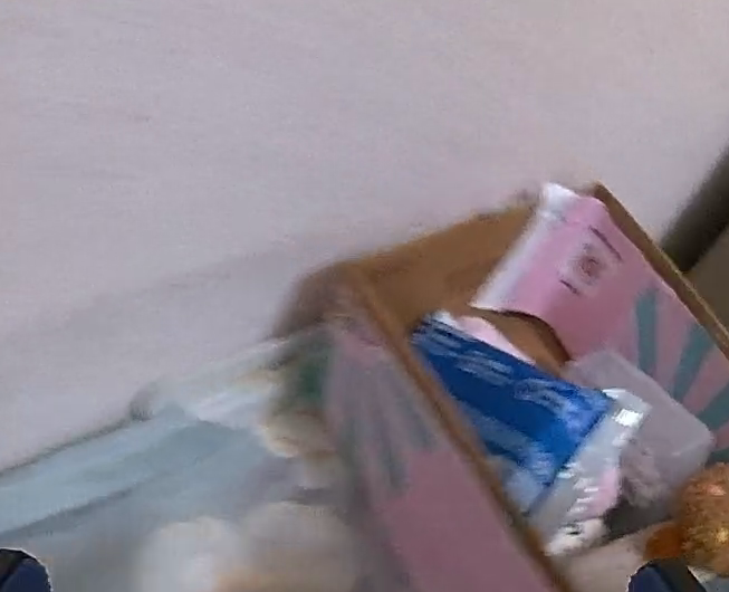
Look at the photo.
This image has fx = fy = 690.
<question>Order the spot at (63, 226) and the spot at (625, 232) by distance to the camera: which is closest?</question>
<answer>the spot at (63, 226)</answer>
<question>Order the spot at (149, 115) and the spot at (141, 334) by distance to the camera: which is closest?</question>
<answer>the spot at (149, 115)</answer>
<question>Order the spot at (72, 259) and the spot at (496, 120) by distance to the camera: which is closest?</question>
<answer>the spot at (72, 259)</answer>
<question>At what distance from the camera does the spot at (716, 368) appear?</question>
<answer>31.8 cm</answer>
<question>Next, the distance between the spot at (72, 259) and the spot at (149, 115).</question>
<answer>6.3 cm</answer>
